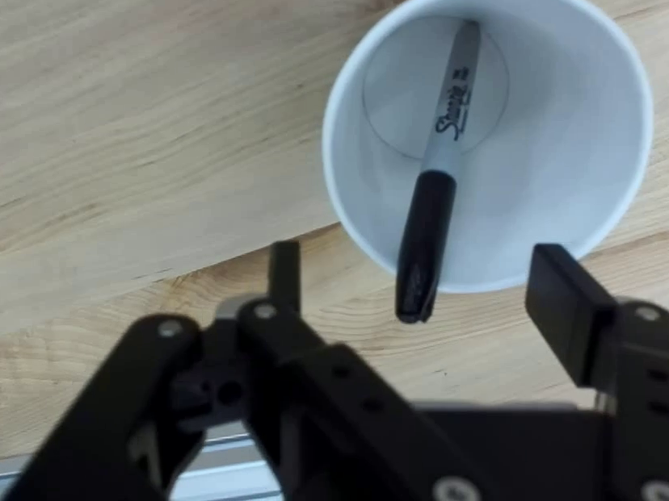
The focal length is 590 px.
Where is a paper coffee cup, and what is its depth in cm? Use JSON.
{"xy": [561, 102], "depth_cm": 20.8}
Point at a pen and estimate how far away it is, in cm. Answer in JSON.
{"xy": [425, 231], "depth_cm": 17.3}
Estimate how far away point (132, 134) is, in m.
0.280
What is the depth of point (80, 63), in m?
0.269
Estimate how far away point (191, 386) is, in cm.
11.1
